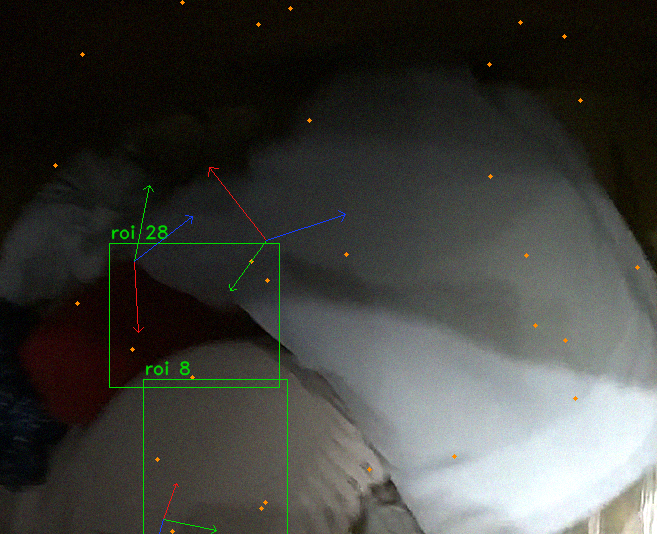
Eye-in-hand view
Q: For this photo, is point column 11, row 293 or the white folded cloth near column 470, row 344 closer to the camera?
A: Should be the white folded cloth near column 470, row 344.
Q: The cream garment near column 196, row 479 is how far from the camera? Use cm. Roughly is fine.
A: Its depth is about 16 cm.
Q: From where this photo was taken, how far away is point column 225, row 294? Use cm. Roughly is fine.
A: Around 19 cm.
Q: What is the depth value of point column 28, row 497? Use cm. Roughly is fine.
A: It's roughly 27 cm from the lens.
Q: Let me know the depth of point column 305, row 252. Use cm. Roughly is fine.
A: I'd estimate 18 cm.
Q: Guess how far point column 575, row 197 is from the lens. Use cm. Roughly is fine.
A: Estimated at 19 cm.
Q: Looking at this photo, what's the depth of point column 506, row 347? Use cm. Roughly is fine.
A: The depth is 16 cm.
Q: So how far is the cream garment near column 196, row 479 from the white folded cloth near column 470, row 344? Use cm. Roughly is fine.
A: About 9 cm, straight-line.
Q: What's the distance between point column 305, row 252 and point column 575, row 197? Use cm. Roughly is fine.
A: The distance is about 9 cm.
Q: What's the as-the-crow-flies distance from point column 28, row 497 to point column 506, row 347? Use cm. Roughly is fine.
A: It comes to 25 cm.
